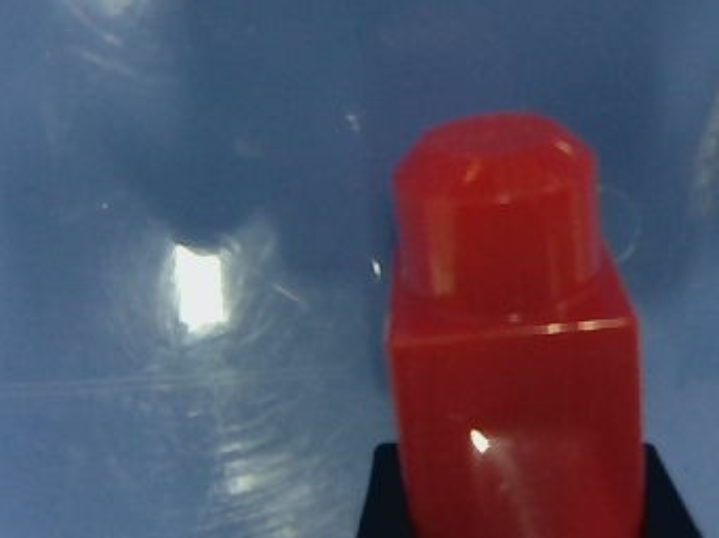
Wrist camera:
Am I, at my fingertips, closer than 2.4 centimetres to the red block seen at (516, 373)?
No
